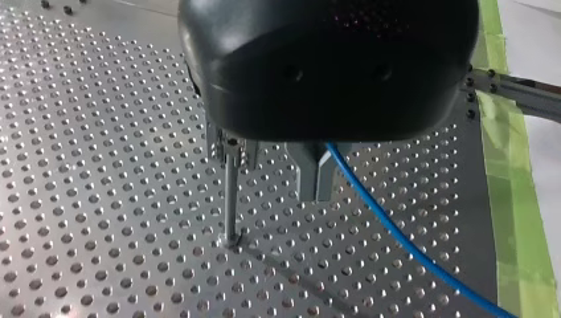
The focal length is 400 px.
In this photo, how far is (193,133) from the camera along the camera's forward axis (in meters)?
0.40

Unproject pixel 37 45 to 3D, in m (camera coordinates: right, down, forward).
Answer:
(-0.276, -0.140, 0.450)

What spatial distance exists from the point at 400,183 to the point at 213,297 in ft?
0.67

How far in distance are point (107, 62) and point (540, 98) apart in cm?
51.8

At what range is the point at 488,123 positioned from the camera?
45.7 cm

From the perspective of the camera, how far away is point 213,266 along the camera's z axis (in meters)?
0.32

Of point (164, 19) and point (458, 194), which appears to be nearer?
point (458, 194)

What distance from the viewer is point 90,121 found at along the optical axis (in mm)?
392

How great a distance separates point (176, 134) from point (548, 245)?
14.31 inches

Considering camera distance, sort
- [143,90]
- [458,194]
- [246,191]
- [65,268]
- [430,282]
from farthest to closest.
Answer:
[143,90], [458,194], [246,191], [430,282], [65,268]

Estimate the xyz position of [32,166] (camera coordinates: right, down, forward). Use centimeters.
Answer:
(-22.2, -0.5, 35.4)

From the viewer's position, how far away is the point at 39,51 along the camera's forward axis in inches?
17.48

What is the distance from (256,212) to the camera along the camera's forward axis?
1.160ft

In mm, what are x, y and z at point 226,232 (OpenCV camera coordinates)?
(-46, 49, 321)

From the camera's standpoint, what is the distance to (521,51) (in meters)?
0.56

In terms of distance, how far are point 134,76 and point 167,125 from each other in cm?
8.0

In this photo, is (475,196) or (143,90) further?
(143,90)

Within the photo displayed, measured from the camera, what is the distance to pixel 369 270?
1.089 feet

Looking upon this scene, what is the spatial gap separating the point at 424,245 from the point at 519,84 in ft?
0.97

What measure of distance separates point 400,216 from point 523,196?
13.6cm

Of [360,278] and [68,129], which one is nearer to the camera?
[360,278]

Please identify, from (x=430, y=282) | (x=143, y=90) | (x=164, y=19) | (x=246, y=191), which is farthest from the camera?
(x=164, y=19)

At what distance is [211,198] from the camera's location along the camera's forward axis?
35.8 centimetres
